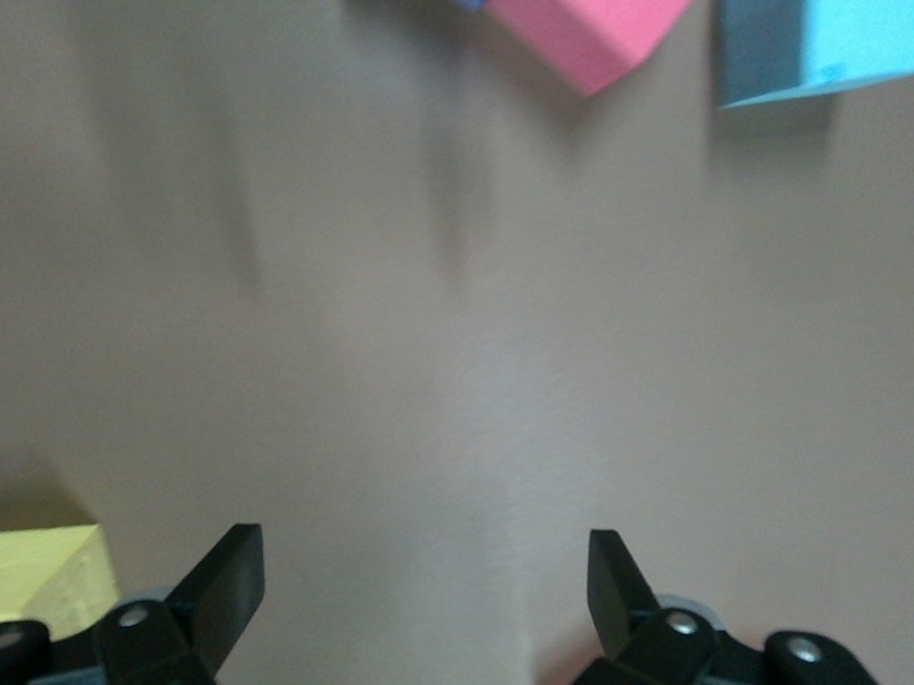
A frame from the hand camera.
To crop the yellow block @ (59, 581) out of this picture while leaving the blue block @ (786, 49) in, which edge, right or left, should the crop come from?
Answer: Left
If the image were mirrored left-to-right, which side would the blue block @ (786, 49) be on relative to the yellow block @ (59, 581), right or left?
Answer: Left
